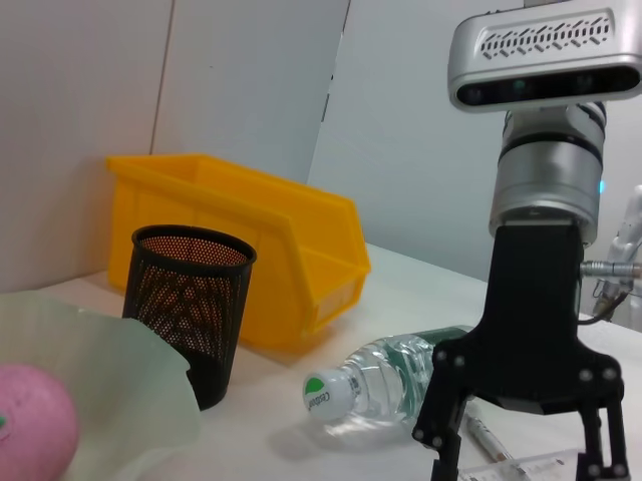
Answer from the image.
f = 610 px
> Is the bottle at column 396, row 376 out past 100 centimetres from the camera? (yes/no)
no
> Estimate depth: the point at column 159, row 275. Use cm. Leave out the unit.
37.3
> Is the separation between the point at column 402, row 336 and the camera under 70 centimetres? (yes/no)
yes
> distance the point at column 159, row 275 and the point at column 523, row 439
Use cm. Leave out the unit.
29.9
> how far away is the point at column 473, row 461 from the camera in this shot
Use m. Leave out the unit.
0.423
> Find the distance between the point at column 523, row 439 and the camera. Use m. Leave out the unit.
0.468
